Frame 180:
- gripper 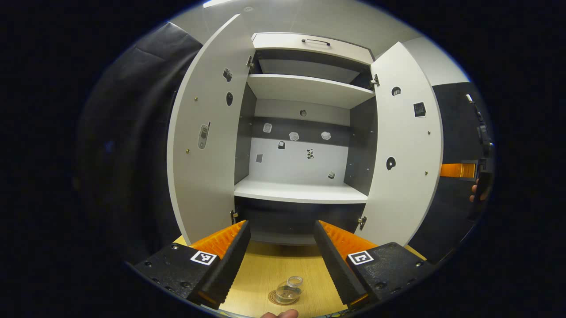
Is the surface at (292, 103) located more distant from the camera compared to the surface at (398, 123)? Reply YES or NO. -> YES.
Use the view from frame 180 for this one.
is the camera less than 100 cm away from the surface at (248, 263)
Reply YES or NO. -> YES.
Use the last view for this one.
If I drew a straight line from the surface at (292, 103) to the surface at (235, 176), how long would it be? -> The direct distance between the surface at (292, 103) and the surface at (235, 176) works out to 47.5 cm.
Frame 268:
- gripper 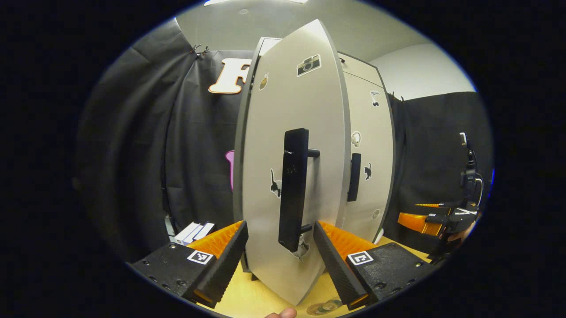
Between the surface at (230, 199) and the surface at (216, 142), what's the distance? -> Going straight from the surface at (230, 199) to the surface at (216, 142) covers 31.0 cm.
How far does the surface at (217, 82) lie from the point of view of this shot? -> The depth of the surface at (217, 82) is 56.2 cm.
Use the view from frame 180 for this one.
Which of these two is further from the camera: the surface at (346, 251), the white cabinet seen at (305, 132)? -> Between the surface at (346, 251) and the white cabinet seen at (305, 132), the greater distance from the camera belongs to the white cabinet seen at (305, 132).
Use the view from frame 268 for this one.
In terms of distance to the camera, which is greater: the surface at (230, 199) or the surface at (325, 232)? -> Between the surface at (325, 232) and the surface at (230, 199), the one that lies farther from the camera is the surface at (230, 199).
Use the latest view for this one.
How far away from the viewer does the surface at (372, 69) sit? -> The range from the camera to the surface at (372, 69) is 37.8 cm.
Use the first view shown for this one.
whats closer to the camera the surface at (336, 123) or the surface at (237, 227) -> The surface at (336, 123) and the surface at (237, 227) differ in depth, and the closer of them is the surface at (237, 227).
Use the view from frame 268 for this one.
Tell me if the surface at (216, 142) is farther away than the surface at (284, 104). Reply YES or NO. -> YES.
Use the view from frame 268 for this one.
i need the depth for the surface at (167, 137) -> From the look of it, the surface at (167, 137) is 48.1 cm from the camera.
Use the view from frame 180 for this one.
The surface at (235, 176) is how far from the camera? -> The depth of the surface at (235, 176) is 47.2 cm.
